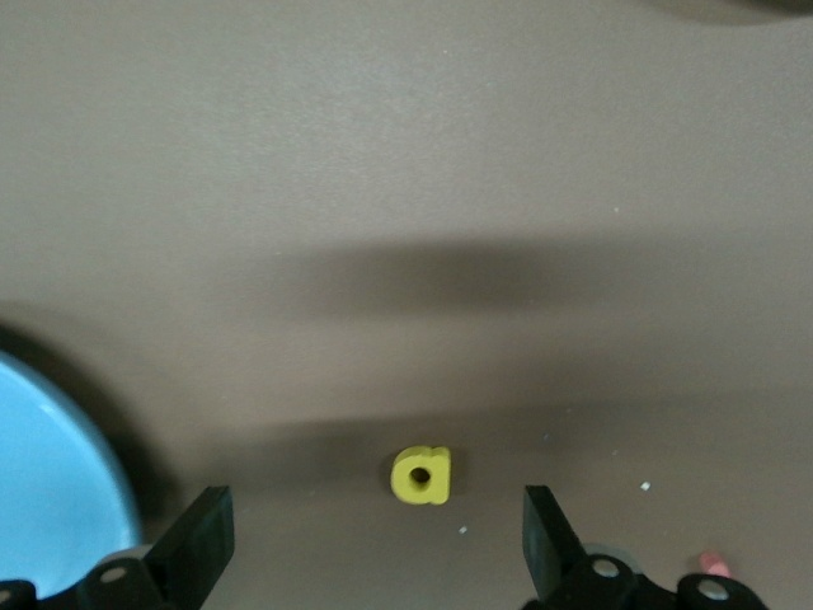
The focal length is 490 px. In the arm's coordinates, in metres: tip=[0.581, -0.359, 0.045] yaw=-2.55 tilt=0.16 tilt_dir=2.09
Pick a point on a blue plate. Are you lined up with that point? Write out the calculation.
Blue plate: at (69, 514)
Going straight down, the gripper lands at: (388, 422)
Error right in the picture ≈ -0.144 m
Error up in the picture ≈ -0.040 m
Picture right, in the arm's axes = (cos(yaw), sin(yaw)) = (cos(-2.55), sin(-2.55)) = (-0.830, -0.558)
Picture up, in the arm's axes = (-sin(yaw), cos(yaw)) = (0.558, -0.830)
Move = error right * picture right + error up * picture up = -0.144 * (-0.830, -0.558) + (-0.040) * (0.558, -0.830) = (0.097, 0.114) m
Goal = tip + move = (0.581, -0.359) + (0.097, 0.114) = (0.678, -0.245) m
Length of the move = sqrt(0.097^2 + 0.114^2) = 0.150 m
Lined up (within 0.02 m)? 0.150 >= 0.02, so no
